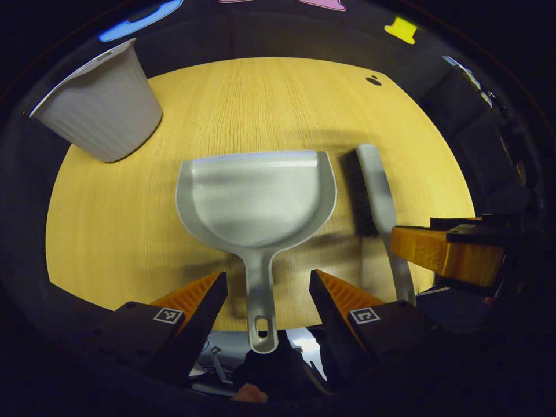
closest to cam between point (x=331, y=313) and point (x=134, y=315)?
In the comparison between point (x=331, y=313) and point (x=134, y=315), the closer to the camera is point (x=134, y=315).

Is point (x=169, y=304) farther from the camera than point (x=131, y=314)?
yep

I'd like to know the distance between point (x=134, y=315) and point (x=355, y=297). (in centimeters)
The real-world distance between point (x=134, y=315) and point (x=355, y=297) is approximately 12.3 centimetres.

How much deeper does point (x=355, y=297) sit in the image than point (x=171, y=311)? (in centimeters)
Compared with point (x=171, y=311), point (x=355, y=297) is farther from the lens by 2.4 centimetres.

